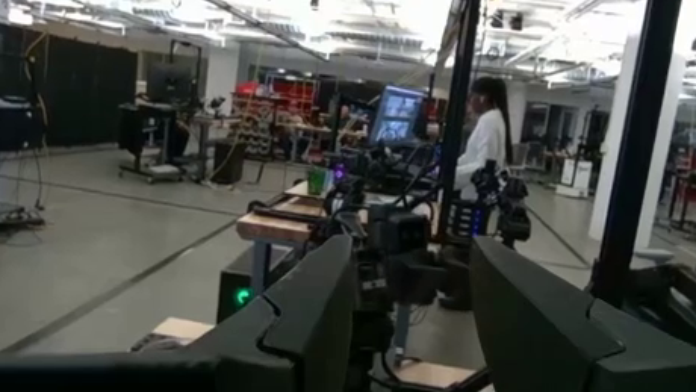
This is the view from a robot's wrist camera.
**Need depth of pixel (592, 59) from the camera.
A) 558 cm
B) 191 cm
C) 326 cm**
A

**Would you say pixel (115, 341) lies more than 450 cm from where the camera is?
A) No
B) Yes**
A

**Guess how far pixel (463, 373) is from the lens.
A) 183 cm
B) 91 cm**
B

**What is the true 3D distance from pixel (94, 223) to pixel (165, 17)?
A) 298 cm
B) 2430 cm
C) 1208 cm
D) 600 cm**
A

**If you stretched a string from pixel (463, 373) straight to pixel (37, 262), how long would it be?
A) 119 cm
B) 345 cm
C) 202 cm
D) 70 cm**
B

